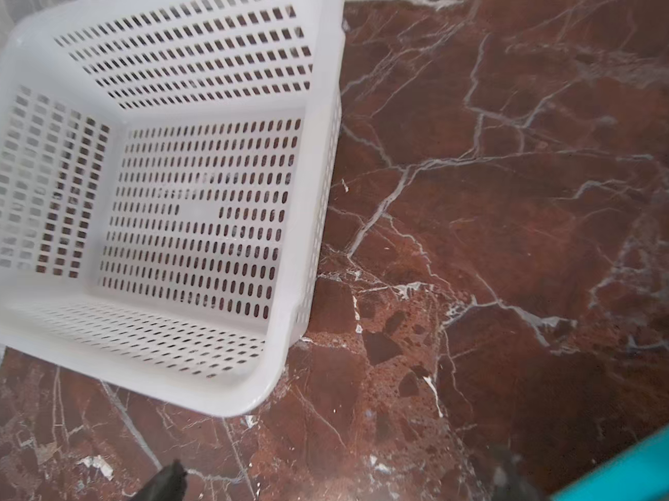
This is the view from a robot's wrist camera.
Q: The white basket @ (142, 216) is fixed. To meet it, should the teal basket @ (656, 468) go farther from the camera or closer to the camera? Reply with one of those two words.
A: Farther.
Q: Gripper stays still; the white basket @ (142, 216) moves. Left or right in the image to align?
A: Right.
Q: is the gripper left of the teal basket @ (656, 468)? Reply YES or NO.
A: YES.
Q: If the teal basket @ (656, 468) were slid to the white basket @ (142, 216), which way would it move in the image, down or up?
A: Up.
